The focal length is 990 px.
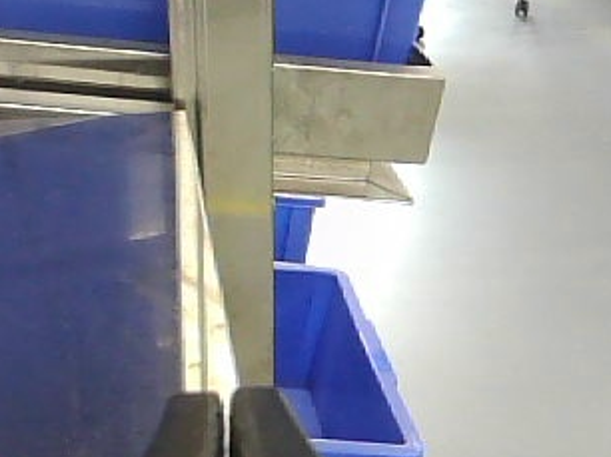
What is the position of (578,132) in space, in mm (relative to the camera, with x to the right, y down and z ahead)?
(693, -246, 2611)

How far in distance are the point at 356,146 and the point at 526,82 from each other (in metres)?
2.312

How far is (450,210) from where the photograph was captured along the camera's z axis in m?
2.204

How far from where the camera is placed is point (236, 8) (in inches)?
23.85

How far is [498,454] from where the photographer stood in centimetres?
151.0

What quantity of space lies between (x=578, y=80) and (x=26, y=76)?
8.194 feet

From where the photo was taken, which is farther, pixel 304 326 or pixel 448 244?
pixel 448 244

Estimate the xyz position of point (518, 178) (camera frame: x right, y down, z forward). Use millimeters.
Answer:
(490, -116, 2353)

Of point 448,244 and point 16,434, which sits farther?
point 448,244

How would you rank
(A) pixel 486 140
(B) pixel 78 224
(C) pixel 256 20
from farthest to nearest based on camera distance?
(A) pixel 486 140 → (C) pixel 256 20 → (B) pixel 78 224

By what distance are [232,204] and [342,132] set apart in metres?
0.106

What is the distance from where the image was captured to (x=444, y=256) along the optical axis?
202.7 cm

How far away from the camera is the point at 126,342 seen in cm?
39.7

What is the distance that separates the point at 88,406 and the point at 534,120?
2437 millimetres

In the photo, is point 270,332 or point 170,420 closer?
point 170,420

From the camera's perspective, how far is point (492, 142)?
99.92 inches

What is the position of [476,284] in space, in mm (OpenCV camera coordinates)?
(325, 108, 1937)

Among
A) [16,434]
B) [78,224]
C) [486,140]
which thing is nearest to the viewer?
[16,434]

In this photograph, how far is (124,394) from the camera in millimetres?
367

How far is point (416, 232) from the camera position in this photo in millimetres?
2117

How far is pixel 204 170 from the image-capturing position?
0.654 m

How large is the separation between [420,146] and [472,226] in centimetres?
143.3

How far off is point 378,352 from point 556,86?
6.476 feet
